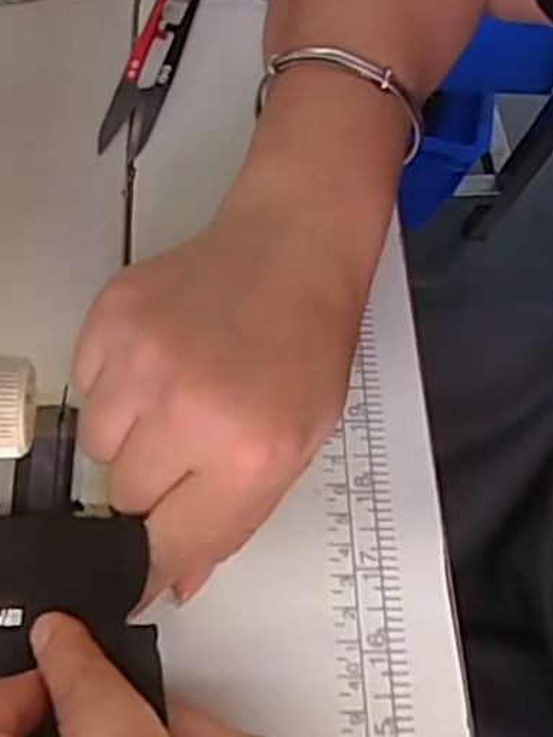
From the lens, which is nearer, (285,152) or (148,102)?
(285,152)

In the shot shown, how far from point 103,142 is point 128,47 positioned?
0.053 m

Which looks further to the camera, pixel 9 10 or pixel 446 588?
pixel 9 10

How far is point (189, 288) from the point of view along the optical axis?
0.239m

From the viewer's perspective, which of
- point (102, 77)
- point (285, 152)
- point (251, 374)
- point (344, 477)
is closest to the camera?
point (251, 374)

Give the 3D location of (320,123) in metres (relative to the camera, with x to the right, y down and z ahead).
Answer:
(0.015, -0.084, 0.269)

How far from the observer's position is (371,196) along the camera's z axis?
0.269 metres

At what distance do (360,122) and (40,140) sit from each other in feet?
0.451

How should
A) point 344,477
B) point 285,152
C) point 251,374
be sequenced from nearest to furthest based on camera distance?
1. point 251,374
2. point 285,152
3. point 344,477

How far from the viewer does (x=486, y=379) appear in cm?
50.1

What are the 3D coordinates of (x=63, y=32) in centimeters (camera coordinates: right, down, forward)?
(-9.6, -15.2, 34.5)

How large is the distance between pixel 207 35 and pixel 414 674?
0.280 meters

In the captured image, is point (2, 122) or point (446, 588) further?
point (2, 122)

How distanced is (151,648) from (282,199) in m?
0.140

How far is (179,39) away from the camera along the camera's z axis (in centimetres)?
34.7

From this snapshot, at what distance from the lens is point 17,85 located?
0.328 metres

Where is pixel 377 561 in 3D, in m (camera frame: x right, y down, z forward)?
(0.034, 0.064, 0.288)

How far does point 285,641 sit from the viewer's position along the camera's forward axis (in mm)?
276

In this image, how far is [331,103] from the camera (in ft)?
0.898

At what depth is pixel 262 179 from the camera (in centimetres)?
26.4

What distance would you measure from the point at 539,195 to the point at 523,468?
0.848 m

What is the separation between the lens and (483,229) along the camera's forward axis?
1.161 meters
